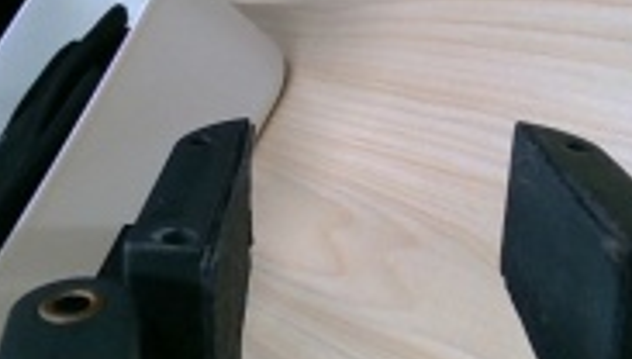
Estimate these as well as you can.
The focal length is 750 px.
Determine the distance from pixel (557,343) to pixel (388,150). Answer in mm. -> ~239 millimetres
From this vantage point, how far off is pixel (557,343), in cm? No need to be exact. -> ~9 centimetres
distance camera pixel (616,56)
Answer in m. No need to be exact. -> ~0.26 metres
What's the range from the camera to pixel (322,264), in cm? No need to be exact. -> ~32 centimetres
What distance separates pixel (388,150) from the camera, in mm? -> ~326 millimetres
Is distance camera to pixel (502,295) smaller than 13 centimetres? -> nope
